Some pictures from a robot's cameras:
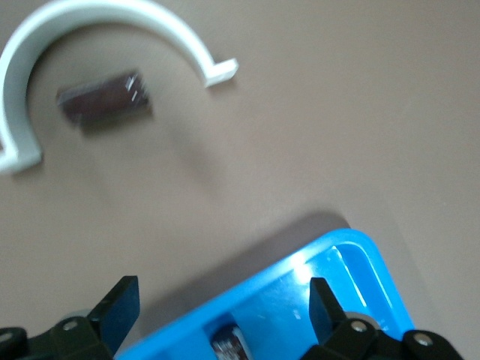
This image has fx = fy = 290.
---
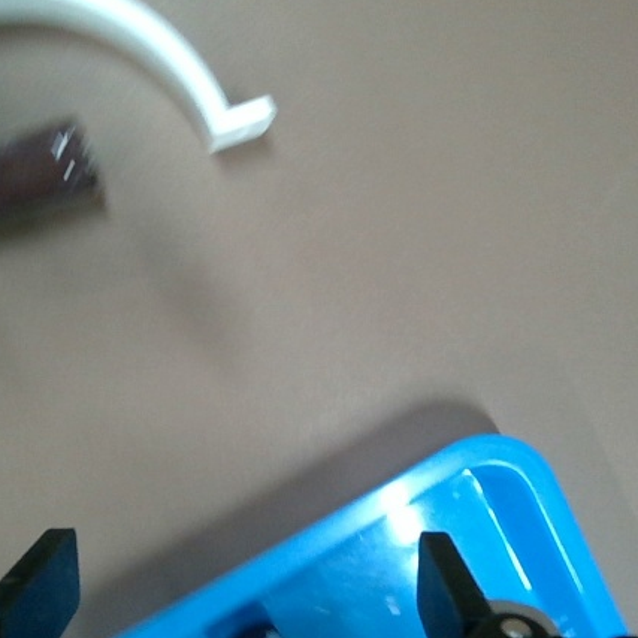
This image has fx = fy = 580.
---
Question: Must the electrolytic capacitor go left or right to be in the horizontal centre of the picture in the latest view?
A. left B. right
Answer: B

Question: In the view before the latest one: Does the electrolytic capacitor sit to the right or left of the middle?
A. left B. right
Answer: A

